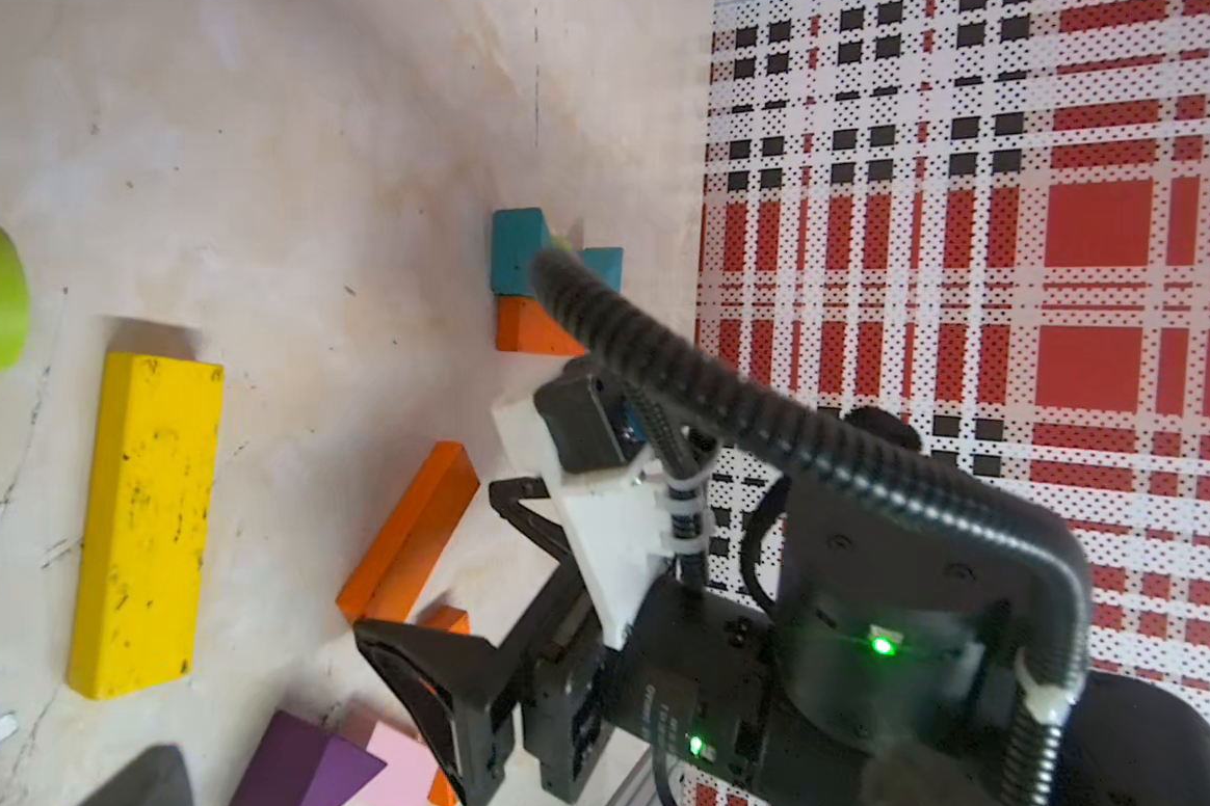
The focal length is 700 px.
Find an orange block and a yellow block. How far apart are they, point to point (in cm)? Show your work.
Orange block: pixel (383, 589), depth ~ 29.1 cm
Yellow block: pixel (160, 395), depth ~ 19.8 cm
Gap in the image plane ~ 8.8 cm
Depth gap = 29.1 - 19.8 = 9.3 cm
Straight-line distance = sqrt(gap in the image plane**2 + depth gap**2) = sqrt(8.8**2 + 9.3**2) = 12.8 cm
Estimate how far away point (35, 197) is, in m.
0.180
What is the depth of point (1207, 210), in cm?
55.4
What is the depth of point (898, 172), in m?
0.658
